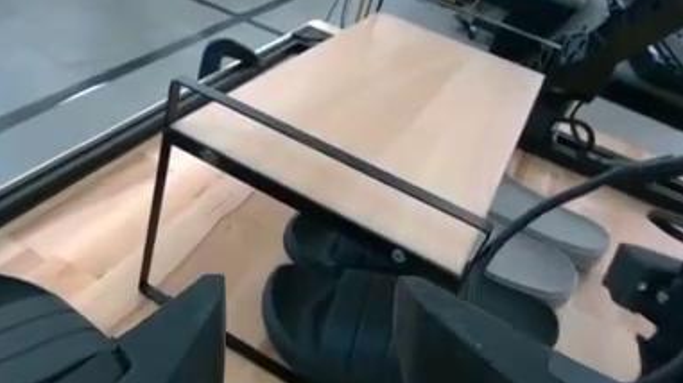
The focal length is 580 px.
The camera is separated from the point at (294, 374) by 40.9 centimeters.
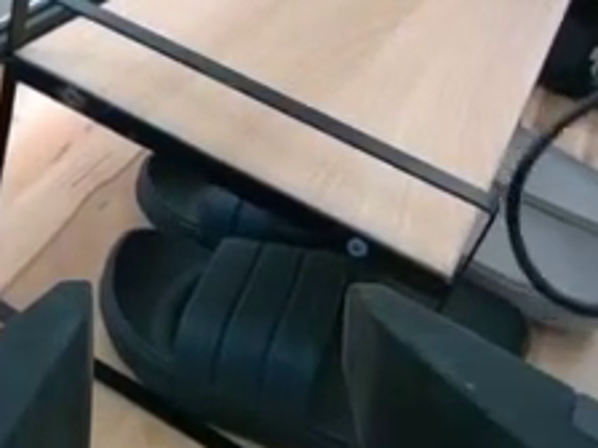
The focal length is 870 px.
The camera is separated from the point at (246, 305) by 42.5 centimeters.
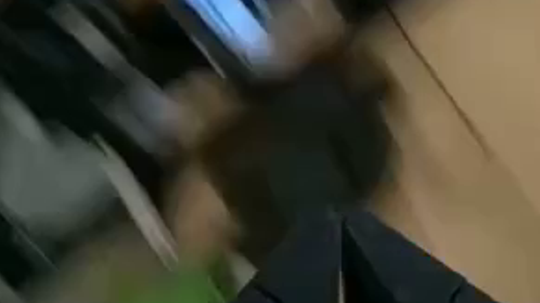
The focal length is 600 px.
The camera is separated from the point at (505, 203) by 43.9 centimeters.
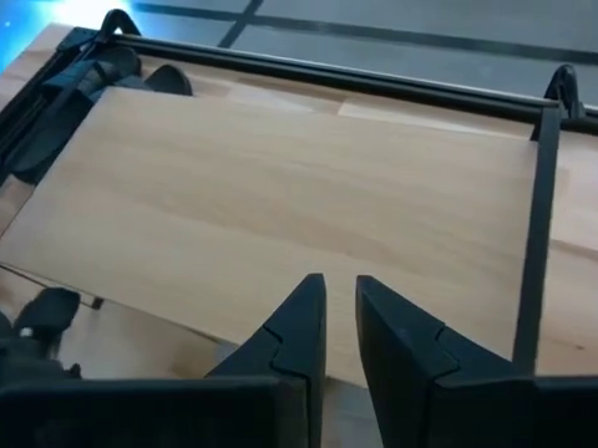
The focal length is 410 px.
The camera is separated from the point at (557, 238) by 39.2 centimeters.
